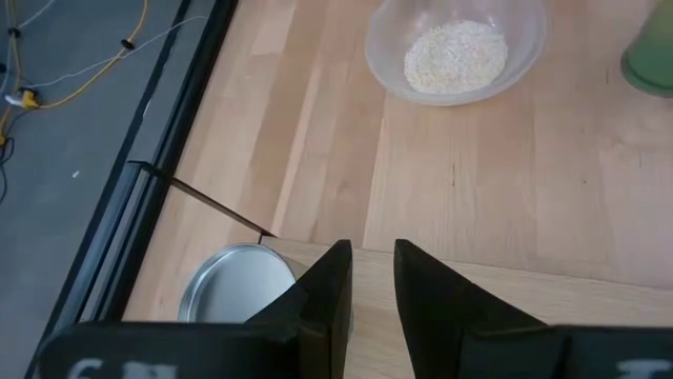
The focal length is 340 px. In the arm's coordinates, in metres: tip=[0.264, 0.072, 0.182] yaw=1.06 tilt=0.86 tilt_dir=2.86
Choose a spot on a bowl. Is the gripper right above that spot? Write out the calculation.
Bowl: pixel (405, 17)
Spot straight below the gripper: (415, 323)
Gap right in the image ≈ 0.025 m (as if seen from straight overhead; perspective puts the point's pixel left of the landing spot)
Gap up in the image ≈ 0.290 m
Image right, in the arm's axes = (cos(yaw), sin(yaw)) = (cos(1.06), sin(1.06)) = (0.489, 0.872)
Image up, in the arm's axes = (-sin(yaw), cos(yaw)) = (-0.872, 0.489)
Move = gap right · image right + gap up · image up = 0.025 · (0.489, 0.872) + 0.290 · (-0.872, 0.489) = (-0.241, 0.164) m
Goal = tip + move = (0.264, 0.072) + (-0.241, 0.164) = (0.023, 0.236) m
Distance to move = √((-0.241)² + 0.164²) = 0.292 m
Lined up (within 0.02 m)? 0.292 ≥ 0.02, so no
